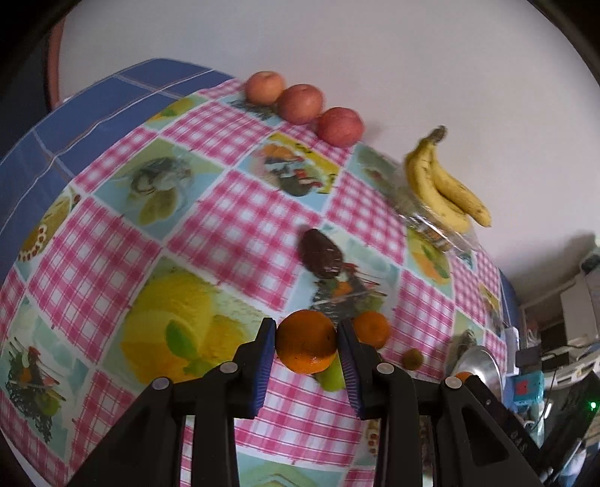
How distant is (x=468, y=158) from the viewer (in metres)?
0.33

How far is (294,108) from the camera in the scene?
1.007ft

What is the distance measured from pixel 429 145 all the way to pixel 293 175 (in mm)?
212

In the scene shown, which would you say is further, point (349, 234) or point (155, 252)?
point (349, 234)

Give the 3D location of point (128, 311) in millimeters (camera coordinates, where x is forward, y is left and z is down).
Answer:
(145, 144, 39)

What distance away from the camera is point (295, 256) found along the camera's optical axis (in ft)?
0.76

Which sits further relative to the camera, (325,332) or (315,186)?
(315,186)

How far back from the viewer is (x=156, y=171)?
204mm

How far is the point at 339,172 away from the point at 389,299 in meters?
0.19

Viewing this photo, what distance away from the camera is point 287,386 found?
0.577 feet

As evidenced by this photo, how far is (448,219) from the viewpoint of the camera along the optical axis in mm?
296

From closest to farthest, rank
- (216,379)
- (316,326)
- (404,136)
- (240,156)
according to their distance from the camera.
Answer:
(216,379), (316,326), (240,156), (404,136)

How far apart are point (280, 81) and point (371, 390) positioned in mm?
426

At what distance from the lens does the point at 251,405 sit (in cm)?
6.1

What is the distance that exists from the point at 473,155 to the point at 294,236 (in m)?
0.40

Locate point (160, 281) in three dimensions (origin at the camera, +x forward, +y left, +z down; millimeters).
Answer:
(168, 121, 15)

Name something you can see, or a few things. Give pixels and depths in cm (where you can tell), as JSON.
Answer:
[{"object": "white wall", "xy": [337, 45]}, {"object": "orange", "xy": [305, 342], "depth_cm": 10.9}, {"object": "tablecloth", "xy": [240, 209], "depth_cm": 22.7}, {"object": "blue cloth", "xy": [75, 123]}, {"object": "small brownish fruit", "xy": [413, 358], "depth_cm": 22.0}]

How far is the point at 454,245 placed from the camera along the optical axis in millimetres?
316
